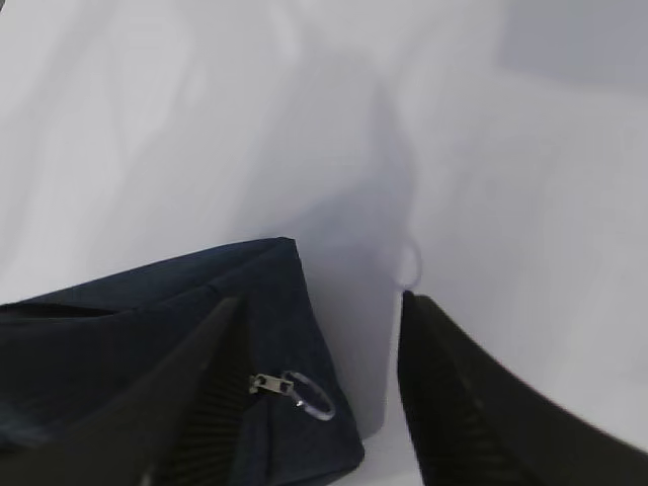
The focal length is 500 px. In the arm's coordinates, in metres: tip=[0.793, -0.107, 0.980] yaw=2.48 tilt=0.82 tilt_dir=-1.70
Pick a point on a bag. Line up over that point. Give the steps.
Bag: pixel (180, 370)
Going straight down, the gripper lands at: (470, 340)
Error right in the image ≈ -0.005 m
Error up in the image ≈ -0.008 m
Image right, in the arm's axes = (cos(yaw), sin(yaw)) = (cos(2.48), sin(2.48)) = (-0.789, 0.614)
Image up, in the arm's axes = (-sin(yaw), cos(yaw)) = (-0.614, -0.789)
Move = error right × image right + error up × image up = -0.005 × (-0.789, 0.614) + (-0.008) × (-0.614, -0.789) = (0.009, 0.003) m
Goal = tip + move = (0.793, -0.107) + (0.009, 0.003) = (0.802, -0.104) m
Length of the move = √(0.009² + 0.003²) = 0.009 m
Lined up before the move (within 0.02 m)? 0.009 < 0.02, so yes
